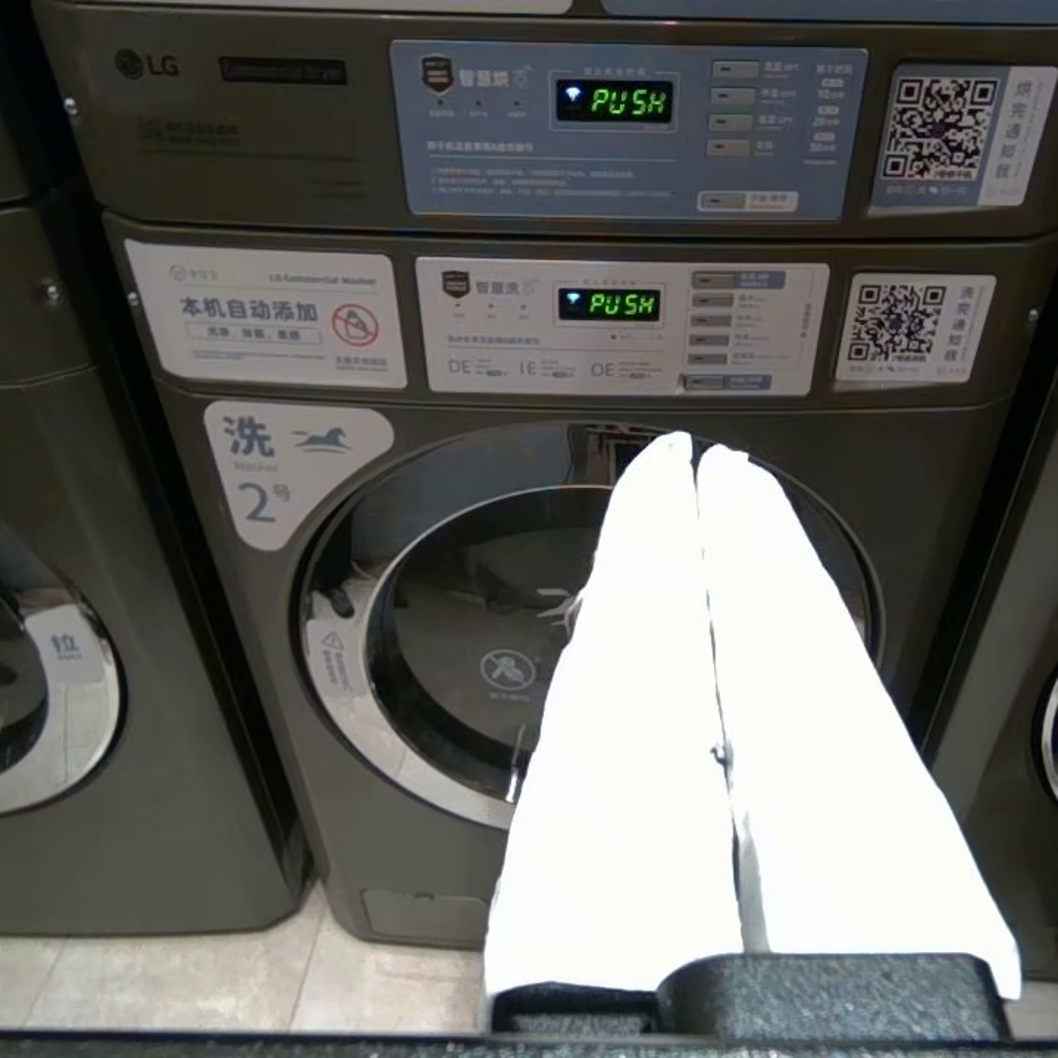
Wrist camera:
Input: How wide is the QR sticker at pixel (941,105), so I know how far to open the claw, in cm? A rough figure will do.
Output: Width-wise, the QR sticker at pixel (941,105) comes in at 7 cm.
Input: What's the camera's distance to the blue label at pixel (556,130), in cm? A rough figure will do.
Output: The blue label at pixel (556,130) has a depth from the camera of 59 cm.
